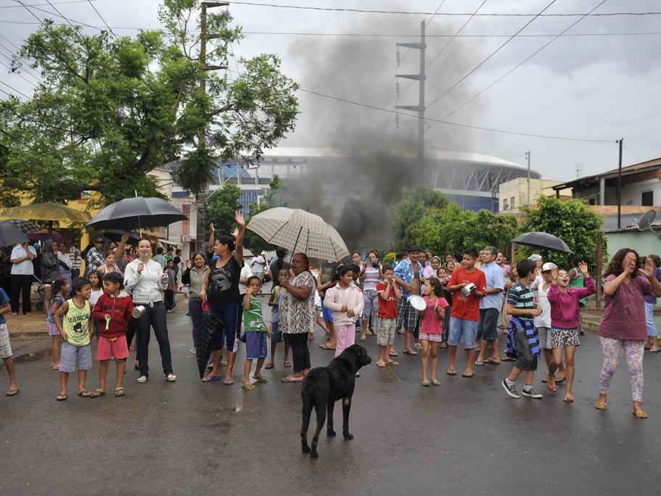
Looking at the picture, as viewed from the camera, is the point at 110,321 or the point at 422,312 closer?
the point at 110,321

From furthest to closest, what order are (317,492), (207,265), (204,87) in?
(204,87) → (207,265) → (317,492)

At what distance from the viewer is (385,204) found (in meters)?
30.8

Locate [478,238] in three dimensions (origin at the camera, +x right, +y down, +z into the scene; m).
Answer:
(5.62, -0.35, 22.96)

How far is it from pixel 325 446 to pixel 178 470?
3.69ft

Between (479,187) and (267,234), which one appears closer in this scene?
(267,234)

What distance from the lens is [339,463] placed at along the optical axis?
165 inches

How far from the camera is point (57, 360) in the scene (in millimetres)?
7388

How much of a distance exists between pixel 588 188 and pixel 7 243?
3365 centimetres

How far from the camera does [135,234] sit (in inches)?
574

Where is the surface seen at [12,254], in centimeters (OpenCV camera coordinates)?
(-614, 13, 1158)

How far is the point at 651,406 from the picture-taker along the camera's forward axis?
5.91 metres

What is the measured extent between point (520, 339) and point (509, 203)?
48.5 m

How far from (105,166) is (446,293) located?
8368 mm

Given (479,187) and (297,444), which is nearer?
(297,444)

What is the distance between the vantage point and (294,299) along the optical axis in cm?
660

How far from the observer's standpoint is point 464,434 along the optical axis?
4.91 m

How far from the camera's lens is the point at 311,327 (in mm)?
6518

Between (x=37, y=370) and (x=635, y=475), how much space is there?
6.46m

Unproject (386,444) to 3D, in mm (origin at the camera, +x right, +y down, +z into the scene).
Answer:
(430, 1505, 4625)

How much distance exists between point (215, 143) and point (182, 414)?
11.7 metres

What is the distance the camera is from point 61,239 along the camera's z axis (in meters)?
13.4

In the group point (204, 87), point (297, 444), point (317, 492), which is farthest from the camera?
point (204, 87)
